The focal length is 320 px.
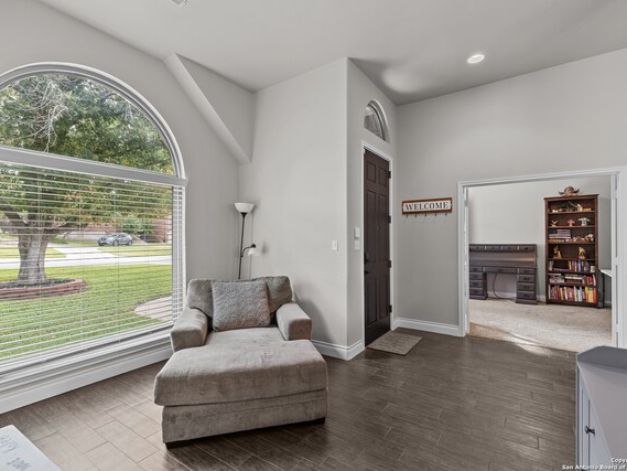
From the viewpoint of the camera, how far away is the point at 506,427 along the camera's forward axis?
2.13 m

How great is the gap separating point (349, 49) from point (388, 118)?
1.32 m

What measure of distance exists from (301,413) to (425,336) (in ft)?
8.00

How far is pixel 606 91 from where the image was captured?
3292 millimetres

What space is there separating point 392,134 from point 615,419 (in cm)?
397

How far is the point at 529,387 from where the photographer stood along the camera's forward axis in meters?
2.68

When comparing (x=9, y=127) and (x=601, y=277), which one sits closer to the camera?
(x=9, y=127)

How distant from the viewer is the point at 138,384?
2.68m

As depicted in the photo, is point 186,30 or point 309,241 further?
point 309,241

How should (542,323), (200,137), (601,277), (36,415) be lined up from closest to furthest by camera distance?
(36,415) < (200,137) < (542,323) < (601,277)

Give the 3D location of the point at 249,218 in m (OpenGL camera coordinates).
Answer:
(-0.81, 0.21, -4.01)

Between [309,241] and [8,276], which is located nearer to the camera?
[8,276]

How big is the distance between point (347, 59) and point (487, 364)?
3.35 meters

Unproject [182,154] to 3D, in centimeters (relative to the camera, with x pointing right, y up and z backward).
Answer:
(-142, 87, -340)

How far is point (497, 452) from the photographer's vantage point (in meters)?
1.88

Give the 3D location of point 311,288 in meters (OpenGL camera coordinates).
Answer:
(-0.03, -0.58, -3.51)

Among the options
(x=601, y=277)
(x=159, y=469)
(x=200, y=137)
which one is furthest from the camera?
(x=601, y=277)

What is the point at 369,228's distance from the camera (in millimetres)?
3787

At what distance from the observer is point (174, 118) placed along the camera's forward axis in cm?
334

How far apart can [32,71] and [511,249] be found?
7.55 meters

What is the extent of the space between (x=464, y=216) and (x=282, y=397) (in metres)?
3.19

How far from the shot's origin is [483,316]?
515cm

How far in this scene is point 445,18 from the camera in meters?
2.68
